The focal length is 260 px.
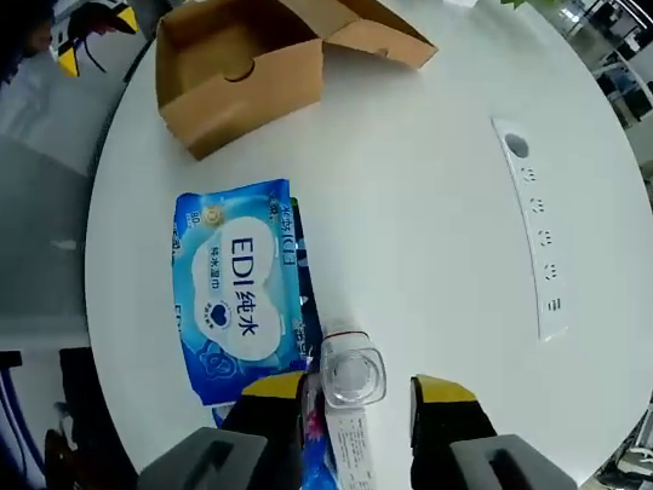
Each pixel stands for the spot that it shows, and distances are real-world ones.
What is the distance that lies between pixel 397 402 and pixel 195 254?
22.2 cm

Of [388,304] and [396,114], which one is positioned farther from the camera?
[396,114]

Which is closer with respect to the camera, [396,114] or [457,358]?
[457,358]

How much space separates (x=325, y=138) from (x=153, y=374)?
0.31 meters

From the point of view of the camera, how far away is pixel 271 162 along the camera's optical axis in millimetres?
246

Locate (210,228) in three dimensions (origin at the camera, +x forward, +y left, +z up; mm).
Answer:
(195, 96, 14)

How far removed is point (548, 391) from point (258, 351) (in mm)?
343

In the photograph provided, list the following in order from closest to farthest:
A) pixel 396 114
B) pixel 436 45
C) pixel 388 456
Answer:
pixel 388 456 → pixel 396 114 → pixel 436 45

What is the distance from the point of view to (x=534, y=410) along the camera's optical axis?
0.612ft

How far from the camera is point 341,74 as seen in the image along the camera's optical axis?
0.27 metres

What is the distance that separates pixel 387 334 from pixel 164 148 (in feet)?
1.07

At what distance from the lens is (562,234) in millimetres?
227

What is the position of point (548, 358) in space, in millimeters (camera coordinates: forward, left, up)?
(199, -264, -138)

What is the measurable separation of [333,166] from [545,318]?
0.980ft

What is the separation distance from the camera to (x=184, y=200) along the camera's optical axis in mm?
188

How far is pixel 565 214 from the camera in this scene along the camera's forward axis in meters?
0.23

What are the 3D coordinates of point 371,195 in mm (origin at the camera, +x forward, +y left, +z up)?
(237, -42, 47)

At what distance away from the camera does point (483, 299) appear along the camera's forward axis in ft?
0.71

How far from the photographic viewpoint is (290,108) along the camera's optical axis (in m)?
0.25

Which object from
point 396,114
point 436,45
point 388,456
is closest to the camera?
point 388,456

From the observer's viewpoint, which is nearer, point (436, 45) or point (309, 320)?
point (309, 320)

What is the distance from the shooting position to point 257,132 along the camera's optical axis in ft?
0.83

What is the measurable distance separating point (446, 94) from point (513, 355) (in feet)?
1.07
